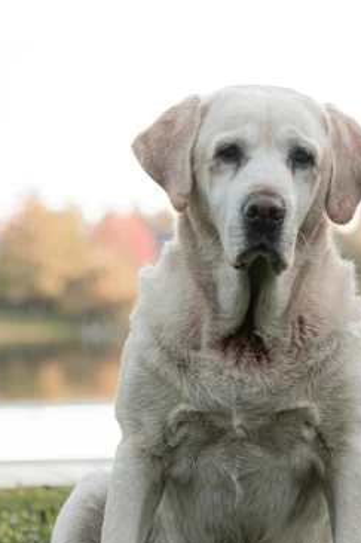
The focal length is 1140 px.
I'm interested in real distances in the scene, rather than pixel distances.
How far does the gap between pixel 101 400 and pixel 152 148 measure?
39.9 ft

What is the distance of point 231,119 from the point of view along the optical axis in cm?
355

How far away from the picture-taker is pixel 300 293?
3.59 meters

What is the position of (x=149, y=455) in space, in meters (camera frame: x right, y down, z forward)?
(-0.10, 0.57, 3.51)

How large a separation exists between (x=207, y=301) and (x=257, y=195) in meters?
0.39

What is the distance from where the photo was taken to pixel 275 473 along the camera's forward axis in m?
3.52

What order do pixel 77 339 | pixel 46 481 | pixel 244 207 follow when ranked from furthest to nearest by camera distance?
pixel 77 339 → pixel 46 481 → pixel 244 207

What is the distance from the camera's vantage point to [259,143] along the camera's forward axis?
11.5 feet

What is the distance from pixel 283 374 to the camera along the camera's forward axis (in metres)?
3.43

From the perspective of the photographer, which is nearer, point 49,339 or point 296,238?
point 296,238

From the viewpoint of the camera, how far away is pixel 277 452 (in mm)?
3486

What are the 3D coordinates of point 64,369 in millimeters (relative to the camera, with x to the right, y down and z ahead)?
(-2859, 2427, 28384)

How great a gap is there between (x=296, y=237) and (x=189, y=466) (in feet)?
2.58

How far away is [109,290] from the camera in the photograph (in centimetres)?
8028

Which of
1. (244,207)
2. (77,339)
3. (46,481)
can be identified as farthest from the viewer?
(77,339)

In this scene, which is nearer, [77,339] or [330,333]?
[330,333]

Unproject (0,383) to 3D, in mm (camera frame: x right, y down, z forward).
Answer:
(-3649, 2272, 23424)

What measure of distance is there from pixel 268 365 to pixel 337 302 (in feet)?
1.15

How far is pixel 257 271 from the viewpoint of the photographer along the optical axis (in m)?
3.52

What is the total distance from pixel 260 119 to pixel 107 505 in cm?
127

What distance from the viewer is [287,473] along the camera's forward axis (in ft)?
11.6

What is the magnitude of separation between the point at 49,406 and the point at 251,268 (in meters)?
12.1

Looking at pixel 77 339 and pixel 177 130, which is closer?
pixel 177 130
